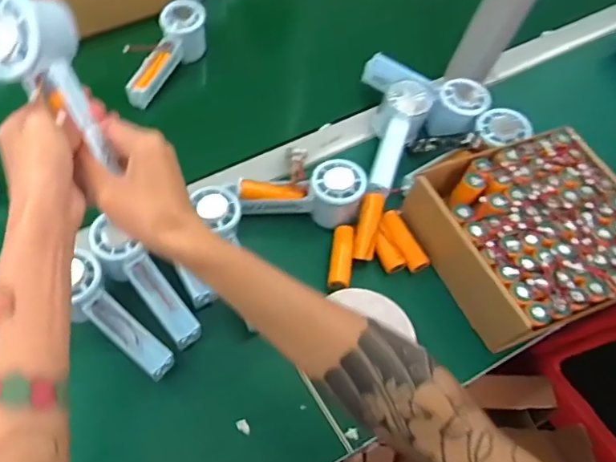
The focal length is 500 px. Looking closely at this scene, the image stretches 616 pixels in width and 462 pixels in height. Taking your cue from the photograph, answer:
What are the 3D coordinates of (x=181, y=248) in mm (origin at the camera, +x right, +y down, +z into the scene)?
(-91, 13, 341)

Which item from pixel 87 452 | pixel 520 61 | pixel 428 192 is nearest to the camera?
pixel 87 452

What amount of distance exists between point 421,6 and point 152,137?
0.857 meters

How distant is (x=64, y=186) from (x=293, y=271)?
0.916ft

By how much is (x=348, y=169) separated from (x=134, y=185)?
27.1cm

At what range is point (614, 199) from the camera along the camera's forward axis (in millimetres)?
575

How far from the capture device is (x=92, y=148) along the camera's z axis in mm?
356

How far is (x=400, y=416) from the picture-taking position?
0.345 m

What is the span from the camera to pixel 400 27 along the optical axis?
3.640 ft

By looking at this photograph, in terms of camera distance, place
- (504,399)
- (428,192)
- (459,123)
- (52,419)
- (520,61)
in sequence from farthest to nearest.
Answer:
1. (520,61)
2. (504,399)
3. (459,123)
4. (428,192)
5. (52,419)

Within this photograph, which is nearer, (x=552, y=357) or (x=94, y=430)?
(x=94, y=430)

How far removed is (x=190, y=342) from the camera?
0.460 m

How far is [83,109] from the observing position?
0.362m

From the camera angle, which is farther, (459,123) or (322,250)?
(459,123)

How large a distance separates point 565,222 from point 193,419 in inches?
16.54

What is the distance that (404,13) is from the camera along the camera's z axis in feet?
3.584

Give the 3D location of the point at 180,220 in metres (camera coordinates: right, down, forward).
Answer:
(-0.093, -0.007, 0.346)

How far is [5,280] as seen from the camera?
282 mm

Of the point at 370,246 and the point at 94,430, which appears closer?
the point at 94,430

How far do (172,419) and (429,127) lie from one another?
0.474 meters

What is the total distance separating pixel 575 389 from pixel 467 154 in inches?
29.84

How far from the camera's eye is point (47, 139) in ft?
1.006

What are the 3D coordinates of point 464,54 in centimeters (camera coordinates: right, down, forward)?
(18.8, -22.1, 69.8)
